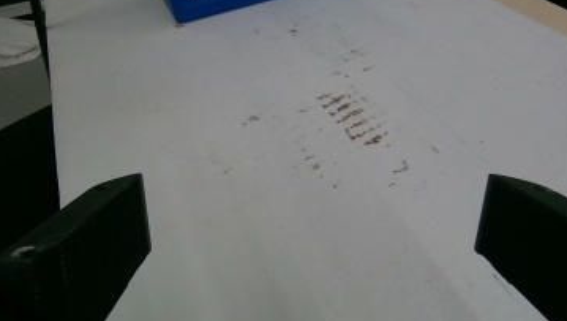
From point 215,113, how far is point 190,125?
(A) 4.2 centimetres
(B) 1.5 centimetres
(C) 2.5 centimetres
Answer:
C
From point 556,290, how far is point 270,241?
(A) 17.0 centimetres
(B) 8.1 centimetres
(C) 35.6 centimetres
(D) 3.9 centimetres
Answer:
A
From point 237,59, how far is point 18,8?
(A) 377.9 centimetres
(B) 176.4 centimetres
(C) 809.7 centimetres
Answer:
B
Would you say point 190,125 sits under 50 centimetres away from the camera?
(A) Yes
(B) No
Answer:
A
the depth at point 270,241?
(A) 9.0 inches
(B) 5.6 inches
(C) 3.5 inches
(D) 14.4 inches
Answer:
A
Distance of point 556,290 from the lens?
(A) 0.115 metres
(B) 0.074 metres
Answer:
B
